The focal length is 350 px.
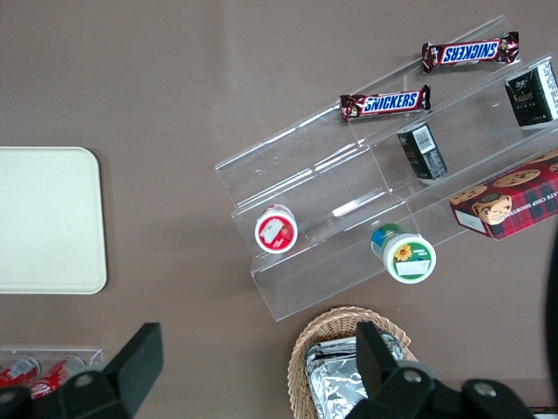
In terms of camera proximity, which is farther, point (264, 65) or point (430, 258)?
point (264, 65)

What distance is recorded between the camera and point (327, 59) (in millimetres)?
529

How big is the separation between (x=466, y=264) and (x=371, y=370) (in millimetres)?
536

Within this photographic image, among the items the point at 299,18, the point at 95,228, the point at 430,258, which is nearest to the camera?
the point at 430,258

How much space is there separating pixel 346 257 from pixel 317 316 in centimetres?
12.0

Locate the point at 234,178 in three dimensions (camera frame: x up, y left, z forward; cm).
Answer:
(4.6, 8.1, 56.0)

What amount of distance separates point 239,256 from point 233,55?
0.32 metres

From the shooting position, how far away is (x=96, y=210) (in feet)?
1.90

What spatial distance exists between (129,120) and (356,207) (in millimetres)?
388

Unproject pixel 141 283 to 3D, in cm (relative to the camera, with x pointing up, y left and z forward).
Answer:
(-13.1, 24.6, 59.8)

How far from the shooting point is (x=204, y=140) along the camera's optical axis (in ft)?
1.81

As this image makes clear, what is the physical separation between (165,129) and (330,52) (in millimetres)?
283

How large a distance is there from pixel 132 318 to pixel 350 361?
381 millimetres

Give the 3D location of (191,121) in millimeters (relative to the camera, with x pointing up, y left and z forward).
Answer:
(135, 147, 549)

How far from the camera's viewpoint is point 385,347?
11.9 centimetres

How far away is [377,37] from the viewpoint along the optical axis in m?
0.52

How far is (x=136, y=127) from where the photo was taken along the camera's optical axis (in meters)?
0.55

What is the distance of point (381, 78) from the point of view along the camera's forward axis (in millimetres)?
530

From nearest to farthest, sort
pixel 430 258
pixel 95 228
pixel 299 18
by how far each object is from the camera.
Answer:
1. pixel 430 258
2. pixel 299 18
3. pixel 95 228

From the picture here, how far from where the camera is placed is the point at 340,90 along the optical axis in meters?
0.54

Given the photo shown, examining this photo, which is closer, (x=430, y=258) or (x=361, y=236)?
(x=430, y=258)

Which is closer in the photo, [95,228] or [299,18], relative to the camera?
[299,18]

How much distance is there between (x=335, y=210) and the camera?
567mm
